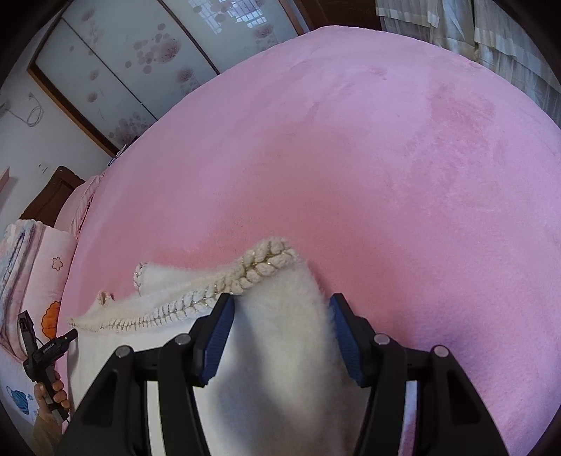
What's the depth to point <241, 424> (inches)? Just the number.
4.0

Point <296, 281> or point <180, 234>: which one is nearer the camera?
point <296, 281>

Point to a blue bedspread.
Not visible

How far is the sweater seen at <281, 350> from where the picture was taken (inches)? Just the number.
4.5

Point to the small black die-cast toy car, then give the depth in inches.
No small black die-cast toy car in this image

